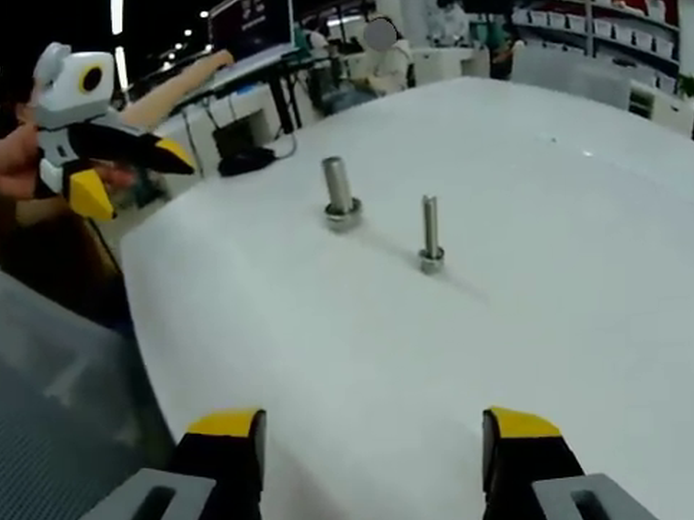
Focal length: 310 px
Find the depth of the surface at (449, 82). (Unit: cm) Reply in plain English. The distance between the lens and the surface at (449, 82) is 85.1 centimeters.
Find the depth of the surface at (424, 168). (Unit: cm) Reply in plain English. The distance between the lens and the surface at (424, 168) is 36.3 centimeters.
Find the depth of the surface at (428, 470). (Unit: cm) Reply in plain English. The distance between the lens and the surface at (428, 470) is 12.2 centimeters.
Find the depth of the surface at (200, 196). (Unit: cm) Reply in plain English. The distance between the lens and the surface at (200, 196) is 47.2 centimeters.
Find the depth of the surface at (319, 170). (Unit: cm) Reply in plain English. The distance between the lens and the surface at (319, 170) is 42.3 centimeters.
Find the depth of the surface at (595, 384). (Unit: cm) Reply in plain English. The distance between the lens and the surface at (595, 384) is 12.5 centimeters.
